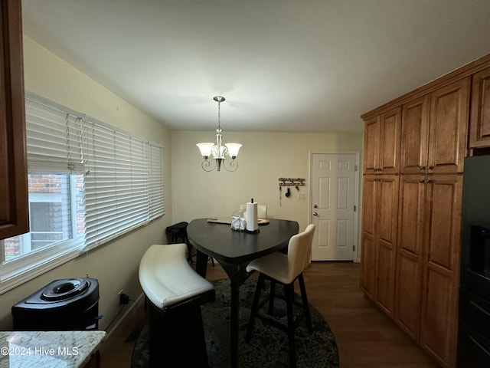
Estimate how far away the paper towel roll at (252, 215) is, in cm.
195.8
